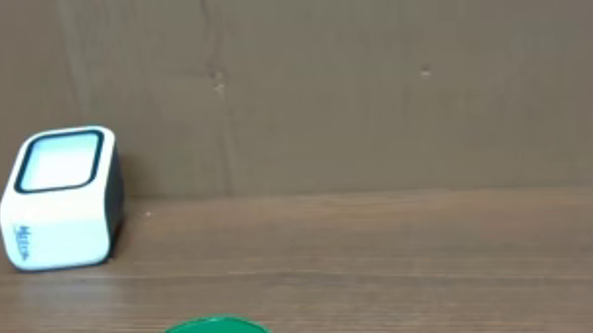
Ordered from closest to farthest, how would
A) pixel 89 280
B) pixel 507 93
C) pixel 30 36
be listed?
pixel 89 280, pixel 507 93, pixel 30 36

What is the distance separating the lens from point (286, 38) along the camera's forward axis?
0.588m

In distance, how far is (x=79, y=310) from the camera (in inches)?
18.76

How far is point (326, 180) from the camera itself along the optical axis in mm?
633

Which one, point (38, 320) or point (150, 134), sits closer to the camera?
point (38, 320)

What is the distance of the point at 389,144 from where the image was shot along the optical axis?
0.610 metres

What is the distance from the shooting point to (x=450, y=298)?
1.464ft

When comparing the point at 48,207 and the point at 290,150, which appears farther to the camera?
the point at 290,150

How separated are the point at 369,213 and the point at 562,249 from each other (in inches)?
6.58

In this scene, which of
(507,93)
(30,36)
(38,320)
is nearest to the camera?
(38,320)

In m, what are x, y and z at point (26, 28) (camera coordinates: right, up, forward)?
(-0.261, 0.133, 0.623)

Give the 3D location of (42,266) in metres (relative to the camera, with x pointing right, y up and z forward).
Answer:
(-0.217, -0.086, 0.536)

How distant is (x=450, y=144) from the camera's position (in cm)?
60.0

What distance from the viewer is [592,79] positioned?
0.560 metres

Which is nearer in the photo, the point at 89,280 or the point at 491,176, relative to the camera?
the point at 89,280

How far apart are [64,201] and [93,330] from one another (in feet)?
0.410

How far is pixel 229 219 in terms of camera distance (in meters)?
0.603

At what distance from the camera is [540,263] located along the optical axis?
480 mm

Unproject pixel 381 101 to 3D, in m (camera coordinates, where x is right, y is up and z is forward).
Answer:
(0.078, 0.059, 0.596)

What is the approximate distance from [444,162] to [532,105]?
9.2cm

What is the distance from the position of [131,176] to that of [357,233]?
10.11 inches

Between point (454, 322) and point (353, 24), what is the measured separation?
28.0 centimetres

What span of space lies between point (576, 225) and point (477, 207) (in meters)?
0.084
